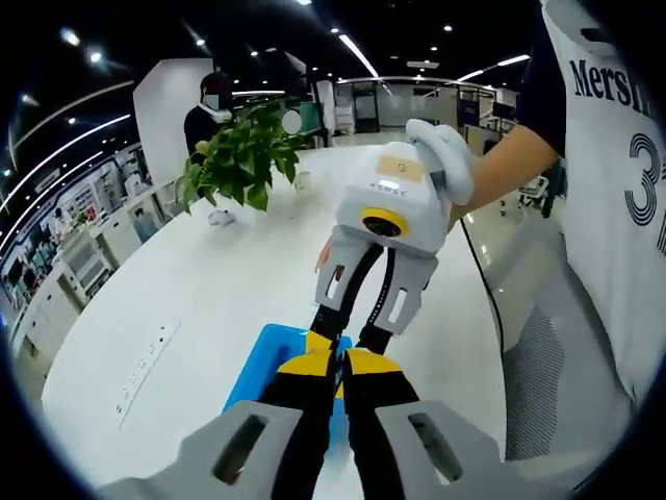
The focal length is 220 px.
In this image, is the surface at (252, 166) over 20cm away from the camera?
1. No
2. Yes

2

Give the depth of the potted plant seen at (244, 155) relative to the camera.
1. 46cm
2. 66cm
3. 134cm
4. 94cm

1

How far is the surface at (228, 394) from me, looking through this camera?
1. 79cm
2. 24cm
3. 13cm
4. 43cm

2

